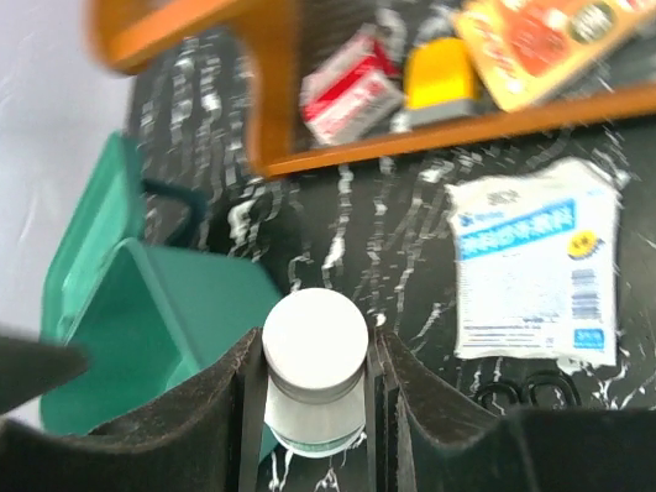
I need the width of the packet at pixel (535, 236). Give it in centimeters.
Something like 8.7cm.
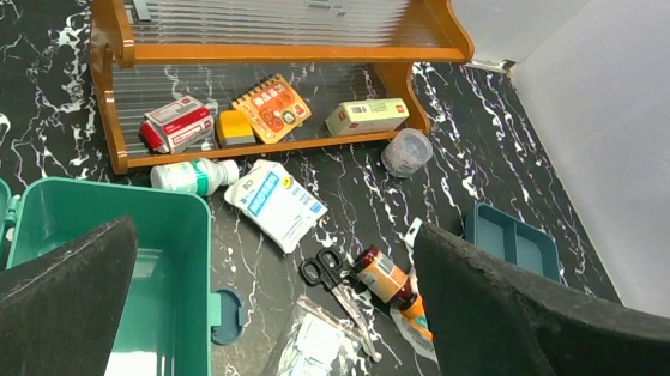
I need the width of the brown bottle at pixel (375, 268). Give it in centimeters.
Something like 4.2cm.
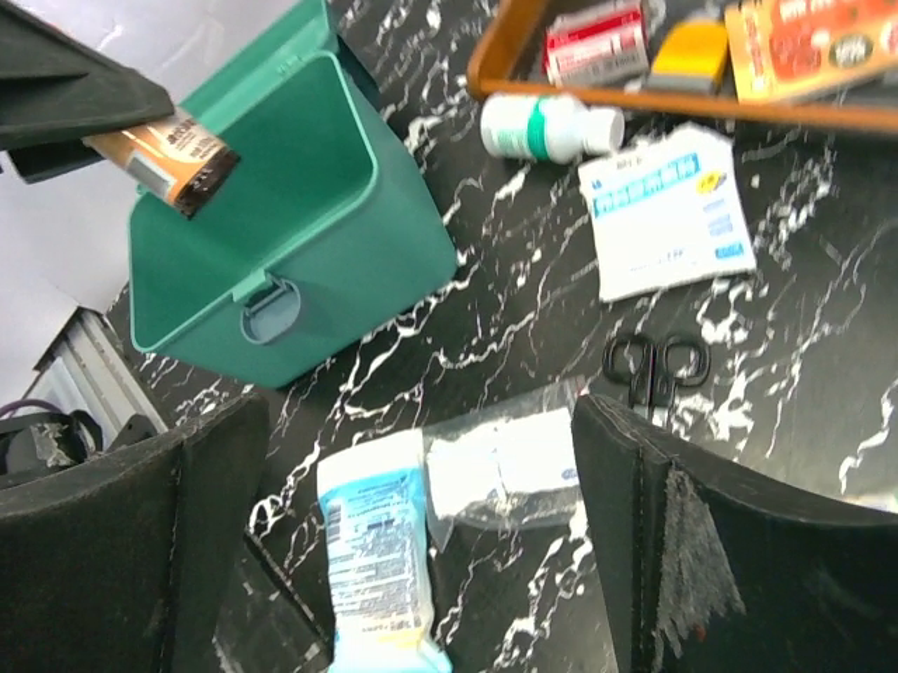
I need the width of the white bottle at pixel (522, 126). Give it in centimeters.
Something like 4.2cm.
